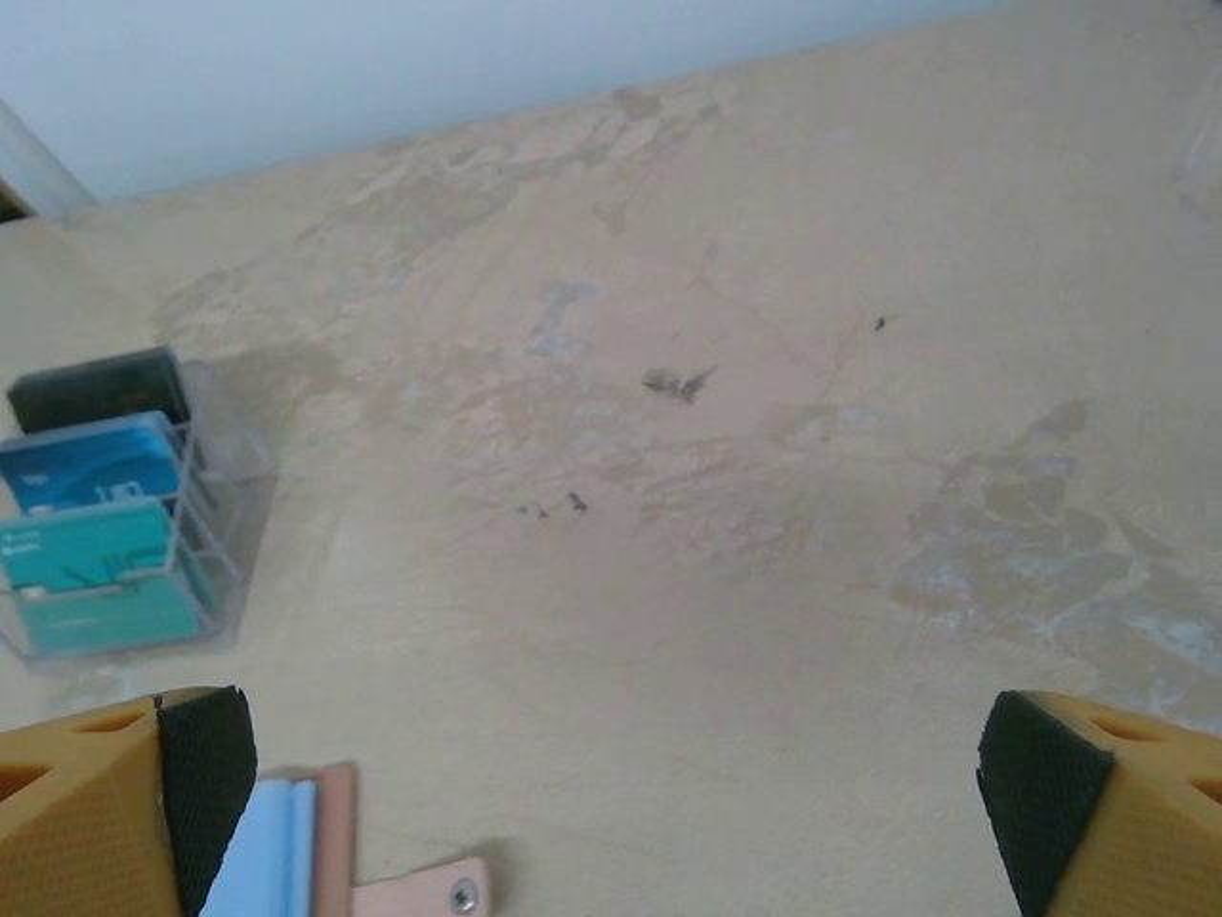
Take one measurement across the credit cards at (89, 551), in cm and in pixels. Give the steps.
Actual size ~ 3.6 cm
Edge pixels: (82, 507), (95, 586)
Size in pixels = sqrt((95 - 82)**2 + (586 - 507)**2) = 80 px
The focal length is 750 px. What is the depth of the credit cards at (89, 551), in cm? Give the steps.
Depth = focal length * actual size / size in pixels = 750 * 3.6 / 80 = 33.8 cm
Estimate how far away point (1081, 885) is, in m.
0.075
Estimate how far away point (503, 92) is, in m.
0.578
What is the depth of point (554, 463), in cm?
34.8
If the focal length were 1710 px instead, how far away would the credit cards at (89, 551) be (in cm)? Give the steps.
Depth = focal length * actual size / size in pixels = 1710 * 3.6 / 80 = 77.0 cm
